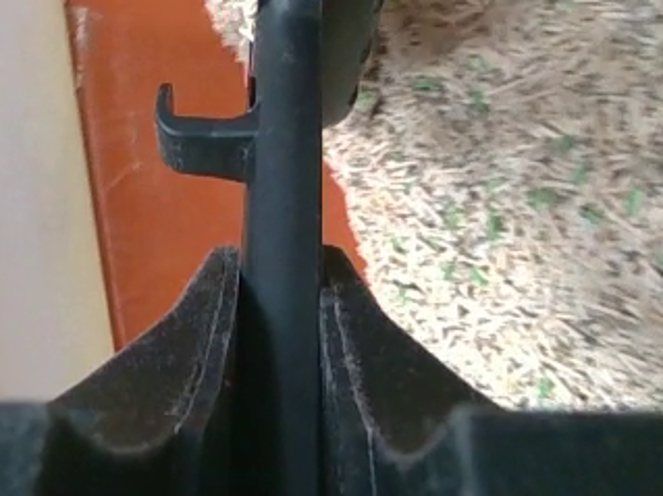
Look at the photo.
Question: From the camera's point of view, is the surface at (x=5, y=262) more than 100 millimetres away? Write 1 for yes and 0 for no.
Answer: 1

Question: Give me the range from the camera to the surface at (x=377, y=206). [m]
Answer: 0.270 metres

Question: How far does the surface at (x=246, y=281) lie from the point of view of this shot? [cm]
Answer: 11.9 centimetres

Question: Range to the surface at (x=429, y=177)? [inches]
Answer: 9.8 inches

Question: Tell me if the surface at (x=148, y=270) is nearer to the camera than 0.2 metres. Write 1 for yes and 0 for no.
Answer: 0

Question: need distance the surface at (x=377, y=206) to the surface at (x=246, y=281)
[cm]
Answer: 15.4 centimetres

